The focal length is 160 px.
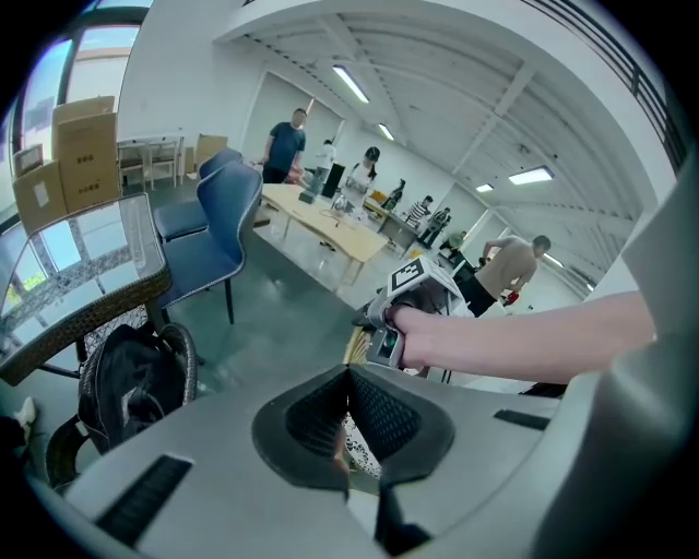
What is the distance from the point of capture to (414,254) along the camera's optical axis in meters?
3.647

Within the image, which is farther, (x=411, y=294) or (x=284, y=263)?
(x=284, y=263)

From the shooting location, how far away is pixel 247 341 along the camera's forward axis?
2.782ft

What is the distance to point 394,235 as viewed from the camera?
350.4 centimetres

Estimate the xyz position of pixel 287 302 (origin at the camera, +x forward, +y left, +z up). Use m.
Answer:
(1.174, 0.445, -0.157)

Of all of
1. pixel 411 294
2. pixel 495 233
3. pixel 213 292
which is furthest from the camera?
pixel 495 233

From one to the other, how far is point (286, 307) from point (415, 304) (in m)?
1.078

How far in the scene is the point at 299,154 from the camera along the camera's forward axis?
7.285ft

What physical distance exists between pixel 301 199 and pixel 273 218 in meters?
1.217

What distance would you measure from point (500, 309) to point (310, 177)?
6211 millimetres

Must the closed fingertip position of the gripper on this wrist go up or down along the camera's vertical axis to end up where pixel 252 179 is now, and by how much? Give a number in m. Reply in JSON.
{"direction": "up", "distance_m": 0.446}

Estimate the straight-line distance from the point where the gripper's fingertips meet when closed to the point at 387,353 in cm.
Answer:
9.7

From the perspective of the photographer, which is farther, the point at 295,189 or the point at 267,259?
the point at 295,189

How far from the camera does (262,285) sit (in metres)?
1.178

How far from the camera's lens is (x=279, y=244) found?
6.860 ft

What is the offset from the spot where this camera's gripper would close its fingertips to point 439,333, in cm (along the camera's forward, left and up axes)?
(5.6, -9.4, -0.4)

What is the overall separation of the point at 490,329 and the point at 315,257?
7.246ft

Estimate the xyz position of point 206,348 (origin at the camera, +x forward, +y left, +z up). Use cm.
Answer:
(69.8, 76.5, -36.4)

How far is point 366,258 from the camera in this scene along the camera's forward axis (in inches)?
48.70

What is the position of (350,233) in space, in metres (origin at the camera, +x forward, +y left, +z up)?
(1.445, -0.017, 0.438)

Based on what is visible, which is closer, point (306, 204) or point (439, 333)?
point (439, 333)

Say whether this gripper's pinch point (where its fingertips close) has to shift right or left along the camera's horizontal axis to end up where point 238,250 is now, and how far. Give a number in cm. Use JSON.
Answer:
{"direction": "left", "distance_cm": 46.8}

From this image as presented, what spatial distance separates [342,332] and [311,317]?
0.253 m

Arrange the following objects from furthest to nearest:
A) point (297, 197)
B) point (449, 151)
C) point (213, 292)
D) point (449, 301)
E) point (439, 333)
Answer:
1. point (449, 151)
2. point (297, 197)
3. point (213, 292)
4. point (449, 301)
5. point (439, 333)

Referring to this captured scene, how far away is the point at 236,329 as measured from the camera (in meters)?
0.862

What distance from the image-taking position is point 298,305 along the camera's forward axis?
1.204m

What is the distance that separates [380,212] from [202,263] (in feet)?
15.313
